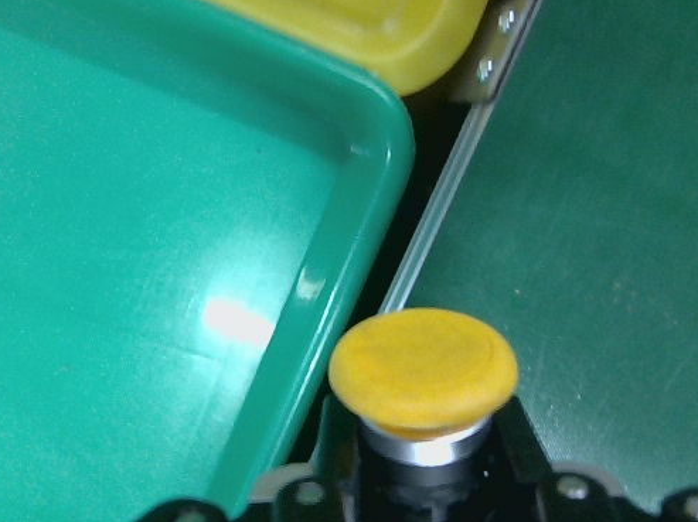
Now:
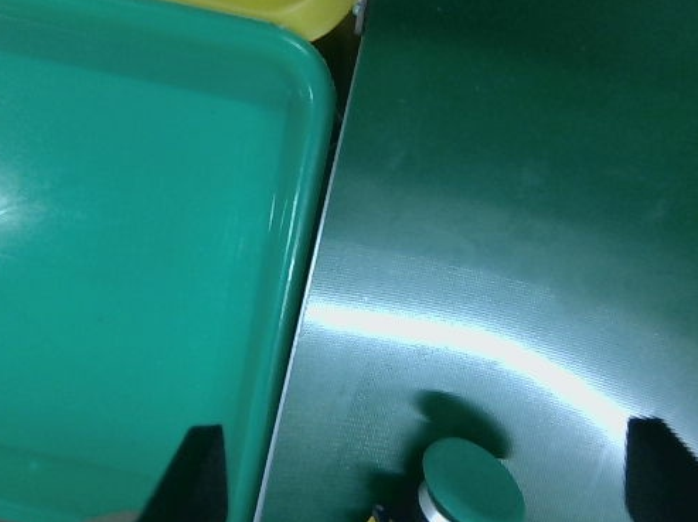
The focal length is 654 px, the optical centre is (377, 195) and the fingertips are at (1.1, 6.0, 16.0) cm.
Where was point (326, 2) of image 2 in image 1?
[425, 56]
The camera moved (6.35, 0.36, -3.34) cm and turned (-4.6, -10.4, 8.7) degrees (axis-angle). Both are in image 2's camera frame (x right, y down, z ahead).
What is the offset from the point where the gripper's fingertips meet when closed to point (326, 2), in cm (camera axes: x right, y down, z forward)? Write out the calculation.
Same point in image 1: (425, 56)
Lens distortion: small
Without the rotation = (425, 56) rotated by (4.6, 10.4, -8.7) degrees = (522, -20)
Shift in x = 522 − 326 = 196 px
Pixels from centre = 522 − 377 = 145 px
Depth = (focal length × move right − pixels from centre × move ahead) ÷ shift = (654 × 6.35 − 145 × (-3.34)) ÷ 196 = (4152.9 − (-484.3)) ÷ 196 = 4637.2 ÷ 196 = 23.7 cm
Right of the camera = (x − centre x) × depth ÷ focal length = (326 − 377) × 23.7 ÷ 654 = -1.8 cm
Down from the camera = (y − centre y) × depth ÷ focal length = (2 − 195) × 23.7 ÷ 654 = -7.0 cm
Offset = (right, down, depth) − fingertips = (-1.8, -7.0, 23.7) − (1.1, 6.0, 16.0) = (-2.9, -13.0, 7.7) cm
Between the fingers? no
